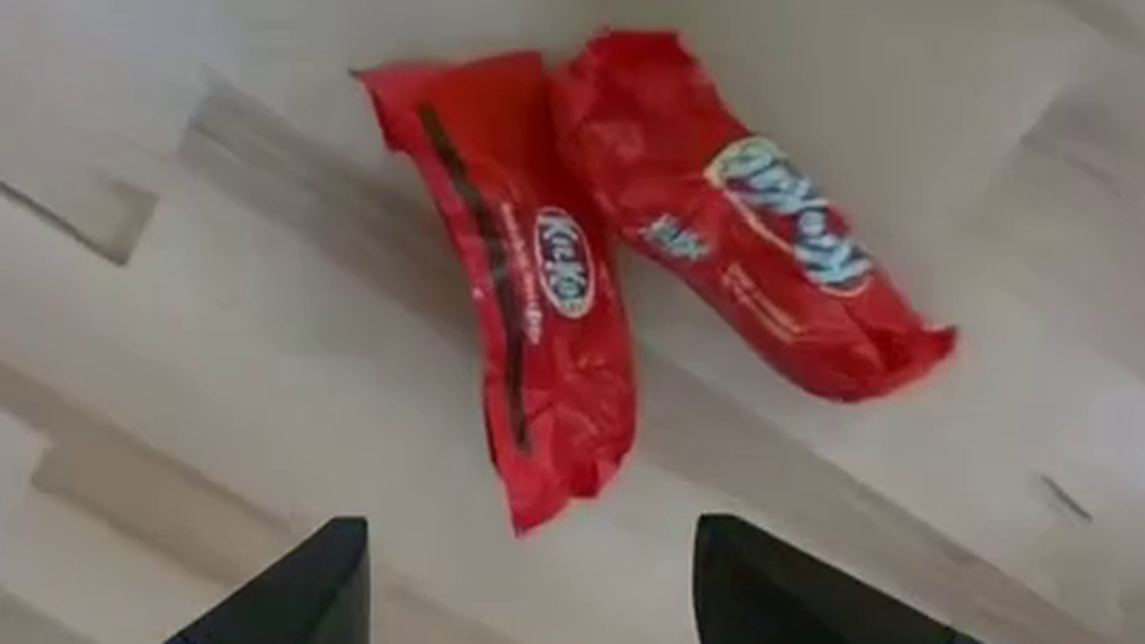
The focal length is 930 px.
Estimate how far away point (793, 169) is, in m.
0.150
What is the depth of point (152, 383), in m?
0.195
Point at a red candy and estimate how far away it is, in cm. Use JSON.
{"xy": [696, 186], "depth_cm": 14.9}
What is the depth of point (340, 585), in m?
0.084
